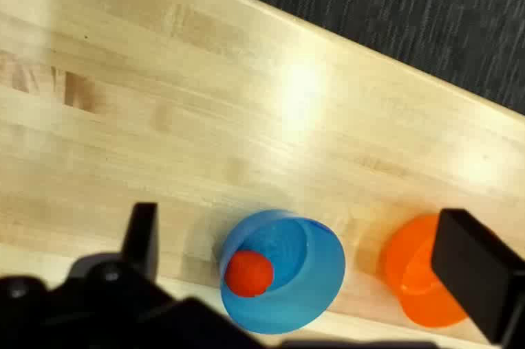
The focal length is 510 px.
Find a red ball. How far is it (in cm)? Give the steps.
Pixel: (249, 273)
Edges: (241, 297), (257, 252)
Size in the image = sqrt((257 - 241)^2 + (297 - 252)^2) = 48 px
Physical size ≈ 4.2 cm
Depth = focal length * physical size / size in the image = 510 * 4.2 / 48 = 44.6 cm
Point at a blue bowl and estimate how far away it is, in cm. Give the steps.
Pixel: (308, 292)
Edges: (219, 272), (345, 272)
Size in the image = 345 - 219 = 126 px
Physical size ≈ 12.0 cm
Depth = focal length * physical size / size in the image = 510 * 12.0 / 126 = 48.6 cm
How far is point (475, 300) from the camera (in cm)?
13.6
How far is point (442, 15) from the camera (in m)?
1.620
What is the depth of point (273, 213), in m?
0.468
